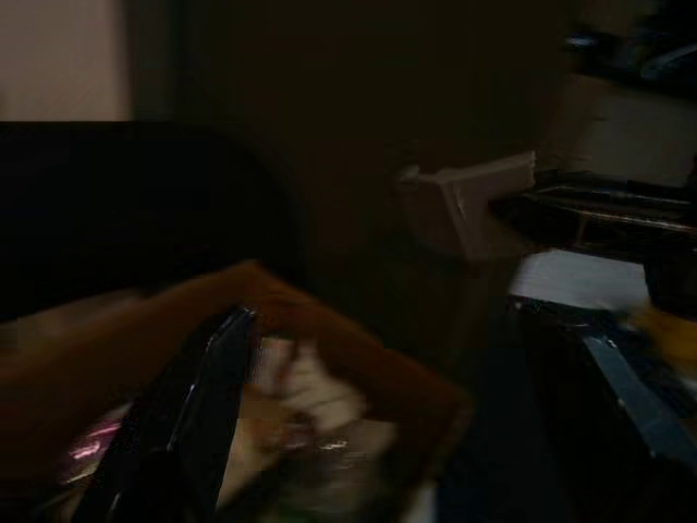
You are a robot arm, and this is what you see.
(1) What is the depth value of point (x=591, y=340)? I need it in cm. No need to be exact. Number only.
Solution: 8
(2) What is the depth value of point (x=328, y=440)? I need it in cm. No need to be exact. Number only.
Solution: 40
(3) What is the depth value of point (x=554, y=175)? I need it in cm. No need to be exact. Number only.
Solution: 20
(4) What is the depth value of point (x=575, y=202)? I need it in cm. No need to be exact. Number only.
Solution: 19
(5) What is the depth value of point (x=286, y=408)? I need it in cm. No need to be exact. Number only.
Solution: 43
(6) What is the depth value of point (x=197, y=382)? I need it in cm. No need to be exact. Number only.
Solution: 7
